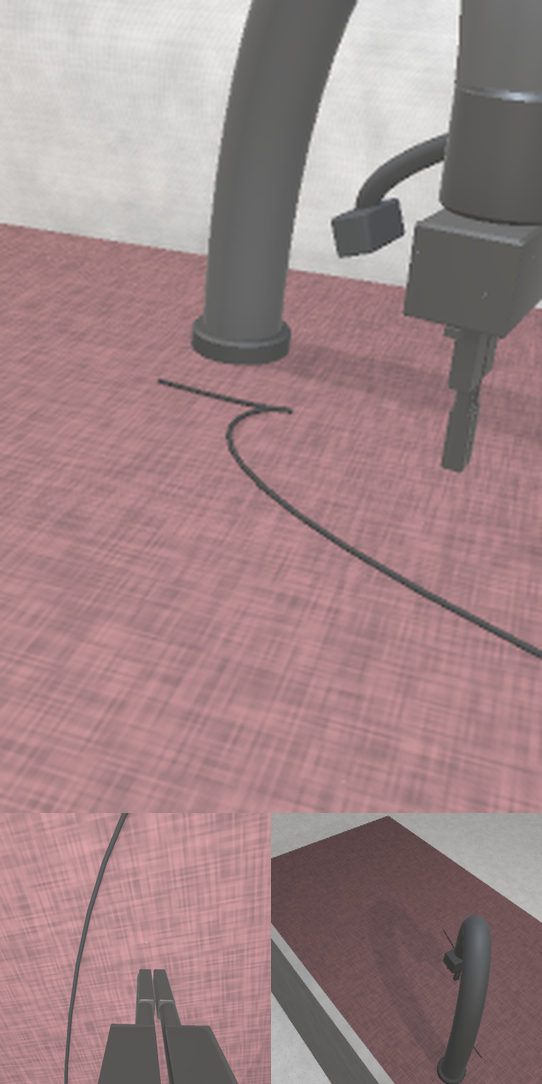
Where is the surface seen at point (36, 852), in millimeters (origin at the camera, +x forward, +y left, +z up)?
(157, 87, 84)

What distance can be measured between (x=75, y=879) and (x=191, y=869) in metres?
0.105

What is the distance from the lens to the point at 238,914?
168mm

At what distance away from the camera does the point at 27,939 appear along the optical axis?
0.184 metres

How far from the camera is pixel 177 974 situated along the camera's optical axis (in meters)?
0.191

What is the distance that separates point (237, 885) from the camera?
15.9cm

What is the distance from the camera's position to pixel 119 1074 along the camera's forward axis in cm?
6.0

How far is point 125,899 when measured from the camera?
0.167 meters

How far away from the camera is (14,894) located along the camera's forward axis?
170mm

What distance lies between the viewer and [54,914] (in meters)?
0.175

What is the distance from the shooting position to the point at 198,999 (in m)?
0.200

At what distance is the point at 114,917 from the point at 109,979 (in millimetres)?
69

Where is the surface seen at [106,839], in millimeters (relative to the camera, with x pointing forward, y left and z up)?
(152, 24, 92)

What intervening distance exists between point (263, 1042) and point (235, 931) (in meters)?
0.152

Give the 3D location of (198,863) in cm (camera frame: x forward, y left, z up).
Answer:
(15.5, -5.6, 7.4)

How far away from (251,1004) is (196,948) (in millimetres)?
96
